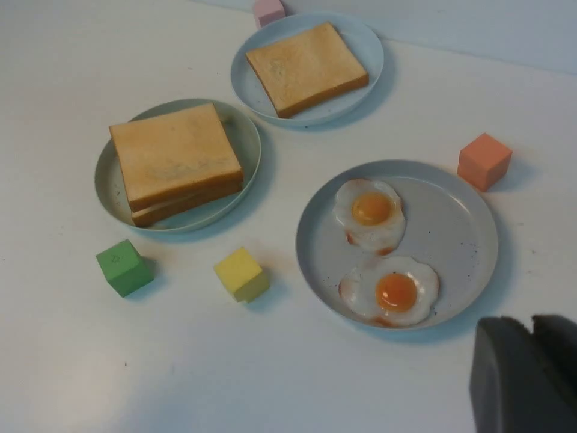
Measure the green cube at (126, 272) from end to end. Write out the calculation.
True span ≈ 4.8 cm
Opposite edges: (112, 246), (136, 290)
Apparent span = sqrt((136 - 112)^2 + (290 - 246)^2) = 50 px
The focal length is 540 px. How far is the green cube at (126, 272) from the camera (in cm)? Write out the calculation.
Distance = focal length * true span / apparent span = 540 * 4.8 / 50 = 51.8 cm
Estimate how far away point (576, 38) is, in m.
0.581
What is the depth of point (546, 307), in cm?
47.6
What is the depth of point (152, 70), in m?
0.735
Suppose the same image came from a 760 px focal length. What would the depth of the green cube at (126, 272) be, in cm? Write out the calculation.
Distance = focal length * true span / apparent span = 760 * 4.8 / 50 = 73.0 cm
